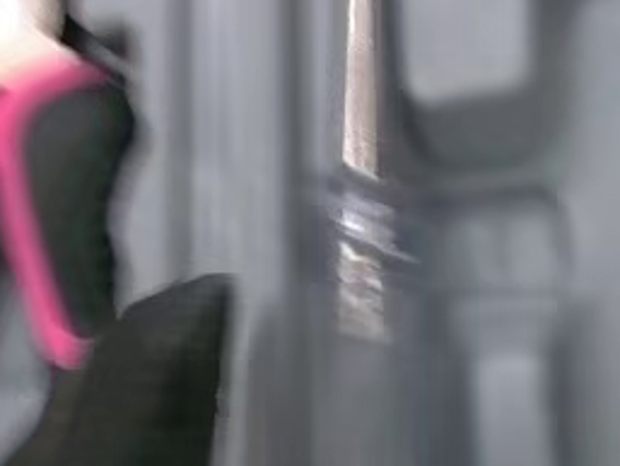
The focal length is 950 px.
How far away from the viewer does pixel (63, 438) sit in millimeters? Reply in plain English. That's 75 millimetres.
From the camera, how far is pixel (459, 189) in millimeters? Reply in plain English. Somewhere near 120 millimetres.
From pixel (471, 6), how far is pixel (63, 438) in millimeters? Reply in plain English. Around 71 millimetres.
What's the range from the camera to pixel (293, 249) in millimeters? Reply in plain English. It's about 121 millimetres away.
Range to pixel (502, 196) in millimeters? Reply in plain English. Roughly 118 millimetres from the viewpoint.
